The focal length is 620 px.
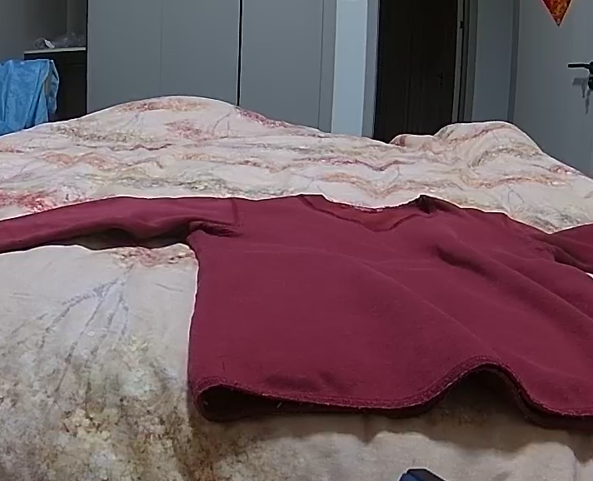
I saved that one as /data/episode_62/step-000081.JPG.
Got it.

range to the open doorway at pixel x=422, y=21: 4.58 m.
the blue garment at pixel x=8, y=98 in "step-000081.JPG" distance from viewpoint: 2.67 m.
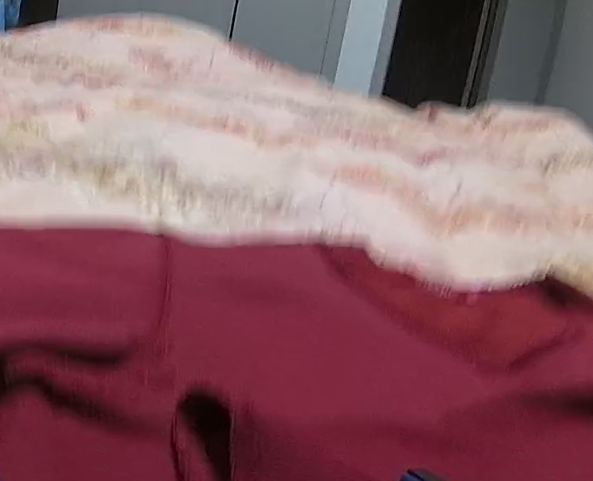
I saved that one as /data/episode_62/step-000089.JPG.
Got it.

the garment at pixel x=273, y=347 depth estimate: 0.26 m.
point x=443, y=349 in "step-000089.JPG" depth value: 0.31 m.
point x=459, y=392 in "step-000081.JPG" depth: 0.35 m.
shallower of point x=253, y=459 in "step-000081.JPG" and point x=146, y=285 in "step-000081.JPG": Point x=253, y=459 in "step-000081.JPG".
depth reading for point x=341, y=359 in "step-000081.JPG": 0.37 m.
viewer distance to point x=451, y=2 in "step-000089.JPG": 4.08 m.
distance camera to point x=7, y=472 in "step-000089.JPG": 0.16 m.
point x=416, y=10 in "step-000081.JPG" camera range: 4.56 m.
